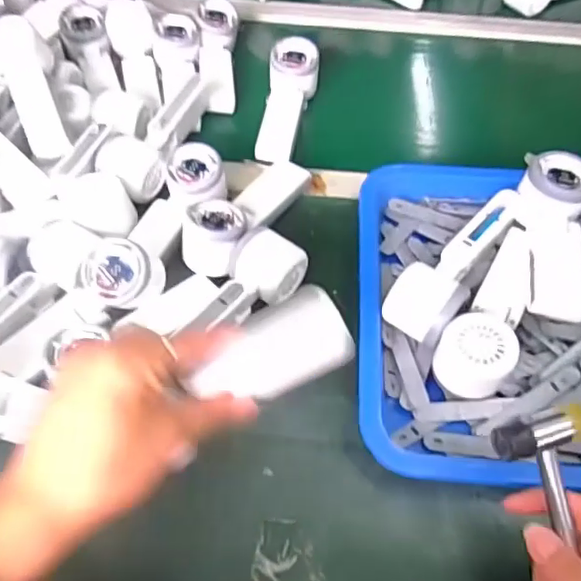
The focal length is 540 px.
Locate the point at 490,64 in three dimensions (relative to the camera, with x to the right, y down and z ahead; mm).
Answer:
(559, -631, 1590)

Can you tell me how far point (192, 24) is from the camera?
2.337 feet

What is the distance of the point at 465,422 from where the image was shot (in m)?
0.446

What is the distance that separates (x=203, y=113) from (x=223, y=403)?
0.440 meters

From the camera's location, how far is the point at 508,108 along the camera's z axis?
1.620 meters

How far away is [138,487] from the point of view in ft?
0.878

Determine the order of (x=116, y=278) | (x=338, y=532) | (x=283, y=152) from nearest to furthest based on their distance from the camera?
(x=338, y=532)
(x=116, y=278)
(x=283, y=152)

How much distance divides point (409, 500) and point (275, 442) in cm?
11.4

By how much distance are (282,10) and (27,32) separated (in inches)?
15.22

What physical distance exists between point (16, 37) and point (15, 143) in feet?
0.371

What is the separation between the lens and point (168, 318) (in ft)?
1.557

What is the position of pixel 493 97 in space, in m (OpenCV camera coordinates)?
(0.585, -0.556, 1.634)

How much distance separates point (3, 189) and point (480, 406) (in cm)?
48.6

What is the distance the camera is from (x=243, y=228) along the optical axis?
0.500 m

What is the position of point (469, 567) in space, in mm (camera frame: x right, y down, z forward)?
(129, 202, 389)

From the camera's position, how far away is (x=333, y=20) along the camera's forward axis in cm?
84.2

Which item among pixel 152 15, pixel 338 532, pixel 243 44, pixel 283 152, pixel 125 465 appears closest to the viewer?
pixel 125 465

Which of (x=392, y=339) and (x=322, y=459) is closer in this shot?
(x=322, y=459)

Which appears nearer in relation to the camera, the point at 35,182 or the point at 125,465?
the point at 125,465

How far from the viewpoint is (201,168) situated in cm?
54.8

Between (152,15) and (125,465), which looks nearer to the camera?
(125,465)

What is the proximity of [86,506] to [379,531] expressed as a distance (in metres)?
0.234

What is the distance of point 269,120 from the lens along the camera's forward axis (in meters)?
0.649
